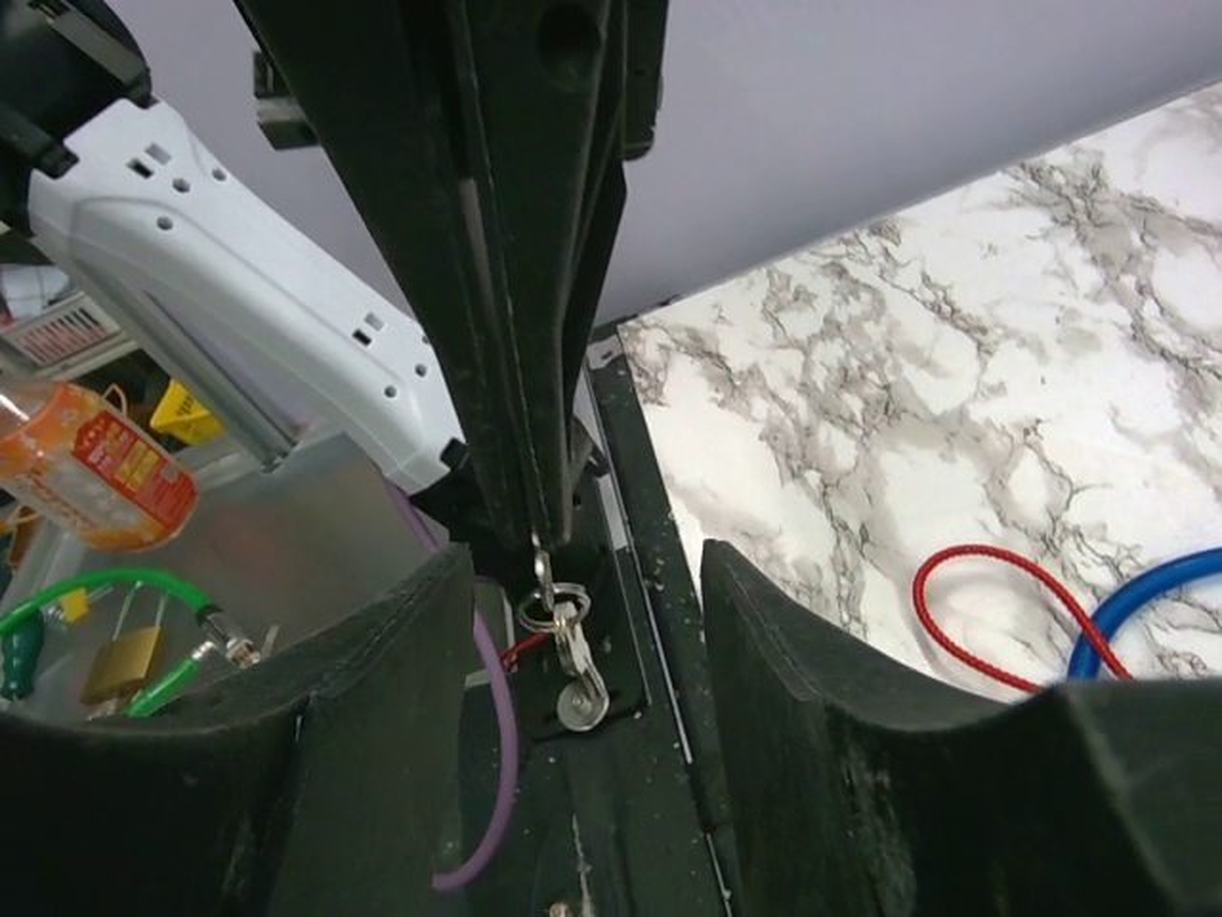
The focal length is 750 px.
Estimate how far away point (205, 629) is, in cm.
54.0
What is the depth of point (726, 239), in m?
0.651
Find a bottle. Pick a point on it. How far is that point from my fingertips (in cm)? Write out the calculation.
Where the fingertips would meet: at (585, 562), depth ~ 14.9 cm
Bottle: at (79, 463), depth ~ 57.4 cm
Forward = object depth - fingertip depth = 57.4 - 14.9 = 42.5 cm
Right of the fingertips ~ -41.0 cm
Down from the fingertips ~ -1.9 cm
Straight-line distance = sqrt(forward**2 + right**2 + down**2) = sqrt(42.5**2 + (-41.0)**2 + (-1.9)**2) = 59.1 cm
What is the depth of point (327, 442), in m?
0.671
